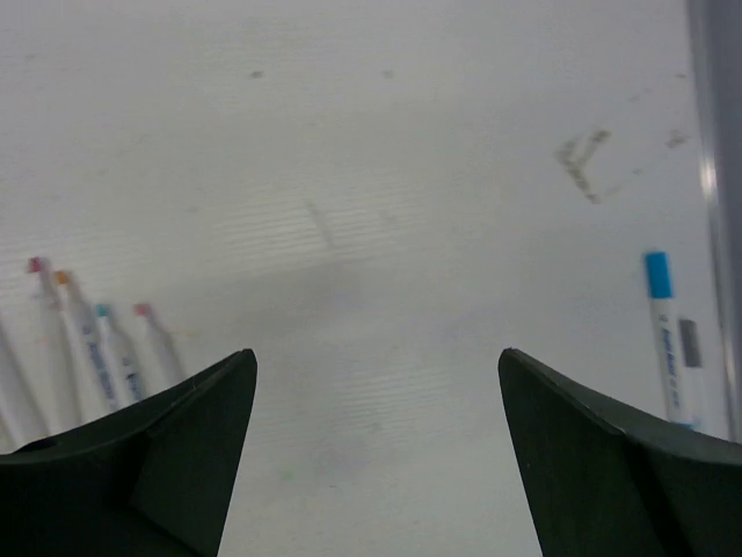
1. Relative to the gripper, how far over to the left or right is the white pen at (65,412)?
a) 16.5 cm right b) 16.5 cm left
b
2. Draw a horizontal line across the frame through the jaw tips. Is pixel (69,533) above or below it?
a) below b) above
a
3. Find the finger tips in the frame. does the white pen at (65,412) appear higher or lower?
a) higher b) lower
b
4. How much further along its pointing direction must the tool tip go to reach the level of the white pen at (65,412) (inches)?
0.7 in.
